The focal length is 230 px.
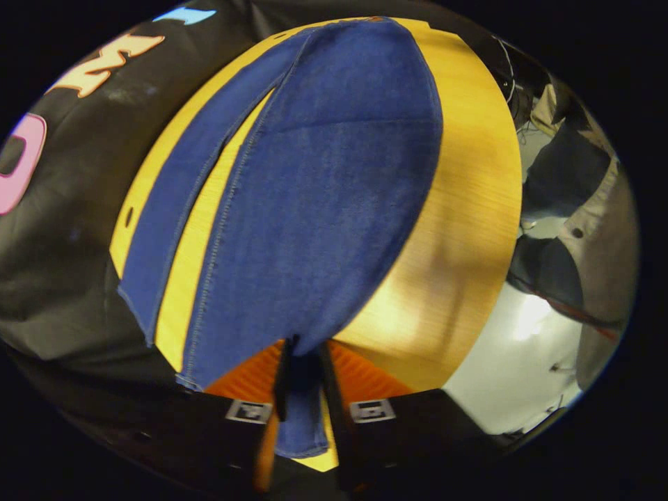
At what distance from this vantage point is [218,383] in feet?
0.25

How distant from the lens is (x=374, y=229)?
13.8cm

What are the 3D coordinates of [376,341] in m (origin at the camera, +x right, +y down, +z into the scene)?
(0.028, 0.064, 0.128)

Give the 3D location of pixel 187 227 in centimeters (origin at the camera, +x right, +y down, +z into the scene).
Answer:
(-17.5, -3.2, 22.5)

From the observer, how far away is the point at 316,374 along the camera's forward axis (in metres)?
0.13

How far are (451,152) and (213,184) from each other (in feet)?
0.80

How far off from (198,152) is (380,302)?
0.32 meters

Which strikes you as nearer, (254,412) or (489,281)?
(254,412)

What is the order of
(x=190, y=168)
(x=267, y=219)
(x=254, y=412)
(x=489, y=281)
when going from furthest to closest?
(x=190, y=168), (x=267, y=219), (x=489, y=281), (x=254, y=412)

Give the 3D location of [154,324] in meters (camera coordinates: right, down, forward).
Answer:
(-0.252, 0.121, 0.223)

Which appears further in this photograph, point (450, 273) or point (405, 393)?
point (450, 273)

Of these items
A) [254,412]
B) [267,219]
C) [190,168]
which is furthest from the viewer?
[190,168]

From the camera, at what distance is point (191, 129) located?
0.28 m

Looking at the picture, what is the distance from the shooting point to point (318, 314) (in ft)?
0.46

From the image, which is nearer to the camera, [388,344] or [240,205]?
[388,344]

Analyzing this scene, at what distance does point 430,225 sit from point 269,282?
0.12 m

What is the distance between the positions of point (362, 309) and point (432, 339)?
0.05m

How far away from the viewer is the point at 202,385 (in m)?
0.16

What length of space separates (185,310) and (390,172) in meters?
0.25

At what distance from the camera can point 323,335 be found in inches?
5.33

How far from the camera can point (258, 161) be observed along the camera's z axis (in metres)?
0.19

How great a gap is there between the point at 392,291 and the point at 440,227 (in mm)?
54

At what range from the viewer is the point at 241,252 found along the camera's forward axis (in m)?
0.18
